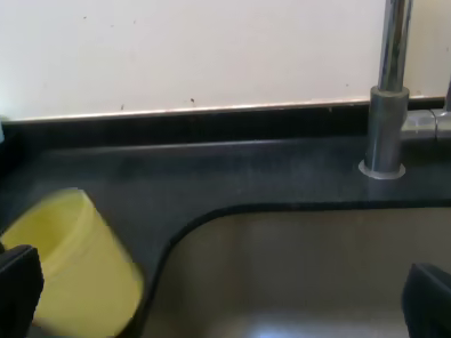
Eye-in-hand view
Would the camera flash's light be weaker by the time it reached the yellow cup than at the faucet?
=> No
To tow the faucet toward the nearer side edge of the picture, do you pull it left?
=> No
If a function returns true when its first argument is farther from the camera, does `check(the yellow cup, the faucet)` return true?
=> No
Viewing this photo on a small screen that starts at the top and scrolls down, which of the yellow cup or the faucet comes into view last?
=> The yellow cup
When listing objects in order starting from the image's left edge, does the faucet come before or after the gripper?
=> After
From the camera's view, is it false that the yellow cup is to the left of the gripper?
=> No
